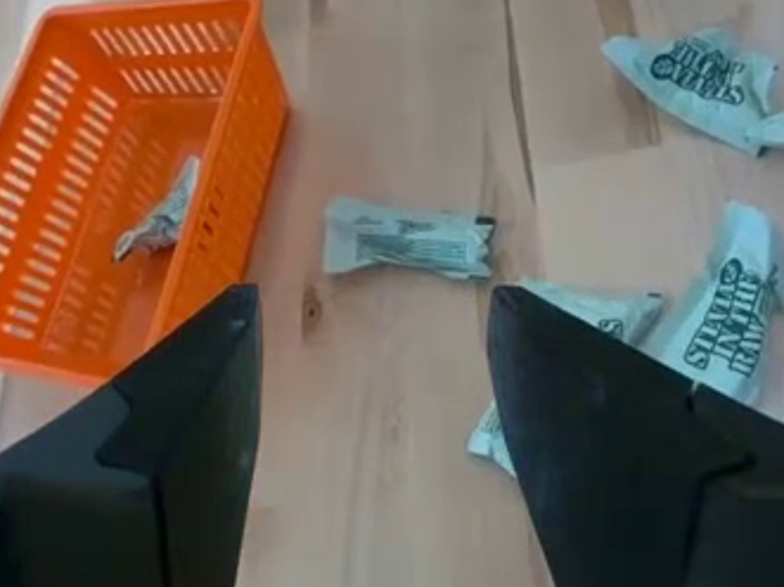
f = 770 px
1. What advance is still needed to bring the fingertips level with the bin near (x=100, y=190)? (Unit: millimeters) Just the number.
227
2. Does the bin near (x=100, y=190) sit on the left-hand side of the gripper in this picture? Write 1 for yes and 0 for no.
1
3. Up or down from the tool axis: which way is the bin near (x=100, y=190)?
down
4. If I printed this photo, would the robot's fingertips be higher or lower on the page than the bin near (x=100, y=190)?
lower
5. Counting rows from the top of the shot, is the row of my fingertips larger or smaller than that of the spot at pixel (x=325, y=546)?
smaller
